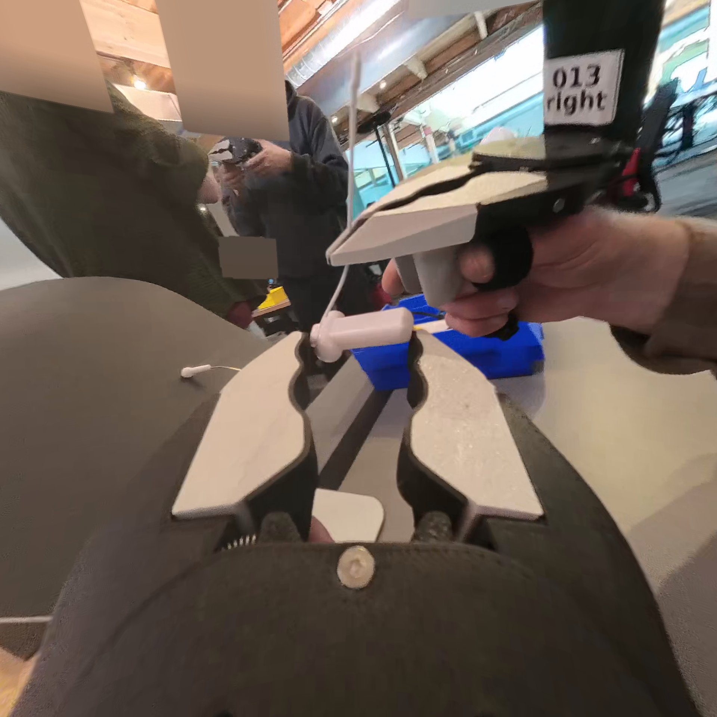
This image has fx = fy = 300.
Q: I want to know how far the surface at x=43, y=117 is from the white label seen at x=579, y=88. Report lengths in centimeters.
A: 94.5 cm
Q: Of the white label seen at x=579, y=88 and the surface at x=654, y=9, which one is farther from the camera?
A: The white label seen at x=579, y=88
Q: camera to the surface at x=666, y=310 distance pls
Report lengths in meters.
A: 0.191 m
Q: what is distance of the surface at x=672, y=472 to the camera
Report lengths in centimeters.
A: 25.5 cm
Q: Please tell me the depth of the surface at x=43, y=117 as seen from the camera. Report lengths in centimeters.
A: 60.9 cm
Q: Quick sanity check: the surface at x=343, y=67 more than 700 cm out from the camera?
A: No
